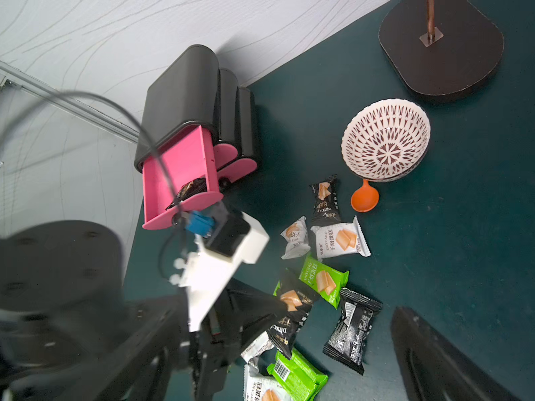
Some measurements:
Question: image from the wrist: is it up or down to get on the black cookie packet at pixel 344,347
Answer: down

Question: sideways and vertical correction to aim the gripper at the patterned bowl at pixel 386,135 (inches)?
Answer: 6.4 right and 0.4 up

Question: Tell me whether the black cookie packet at pixel 344,347 sits left of the fingers. Yes or no?
Answer: no

Question: The orange spoon within 5 in of the fingers' ends? Yes or no?
Answer: no

